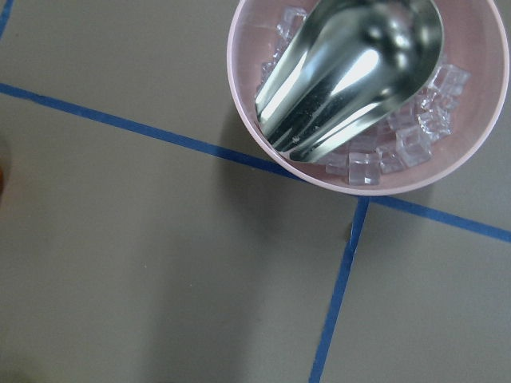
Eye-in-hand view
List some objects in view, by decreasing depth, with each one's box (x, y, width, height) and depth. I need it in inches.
clear ice cube: [277, 6, 30, 37], 12.7 in
clear ice cube: [261, 61, 14, 22], 12.4 in
clear ice cube: [376, 140, 30, 34], 12.1 in
clear ice cube: [326, 152, 23, 24], 12.0 in
clear ice cube: [348, 152, 33, 34], 12.0 in
clear ice cube: [414, 89, 24, 24], 12.0 in
clear ice cube: [349, 132, 28, 21], 12.0 in
clear ice cube: [386, 102, 31, 30], 12.0 in
clear ice cube: [376, 120, 19, 27], 11.9 in
clear ice cube: [434, 95, 25, 18], 11.9 in
clear ice cube: [396, 124, 36, 44], 11.9 in
clear ice cube: [418, 107, 34, 35], 11.9 in
clear ice cube: [429, 64, 42, 33], 11.8 in
pink bowl: [228, 0, 281, 195], 11.4 in
metal scoop: [256, 0, 188, 162], 11.0 in

